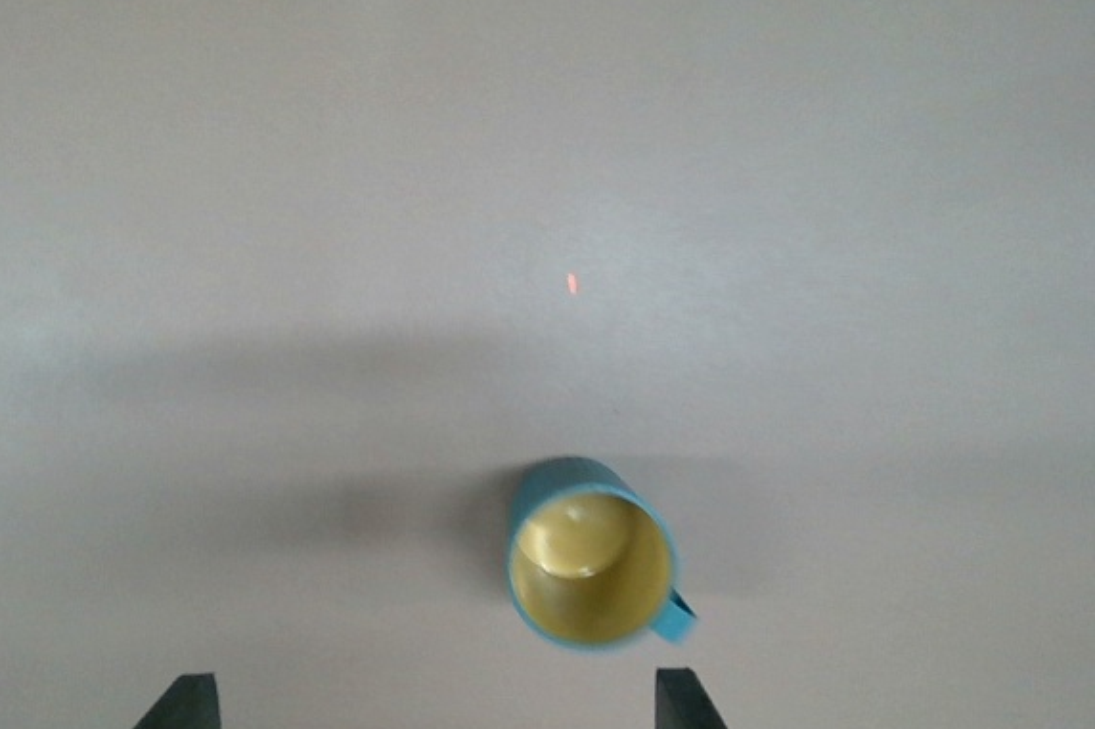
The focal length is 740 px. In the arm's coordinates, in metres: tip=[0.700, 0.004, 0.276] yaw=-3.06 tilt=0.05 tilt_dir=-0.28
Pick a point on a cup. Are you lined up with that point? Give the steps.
Cup: at (590, 576)
Going straight down, the gripper lands at: (485, 467)
Gap right in the picture: about 0.062 m
Gap up in the picture: about -0.063 m
Picture right, in the arm's axes = (cos(yaw), sin(yaw)) = (cos(-3.06), sin(-3.06)) = (-0.997, -0.082)
Picture up, in the arm's axes = (-sin(yaw), cos(yaw)) = (0.082, -0.997)
Move = gap right * picture right + gap up * picture up = 0.062 * (-0.997, -0.082) + (-0.063) * (0.082, -0.997) = (-0.067, 0.058) m
Goal = tip + move = (0.700, 0.004) + (-0.067, 0.058) = (0.633, 0.062) m
Length of the move = sqrt((-0.067)^2 + 0.058^2) = 0.089 m
Lined up (within 0.02 m)? 0.089 >= 0.02, so no
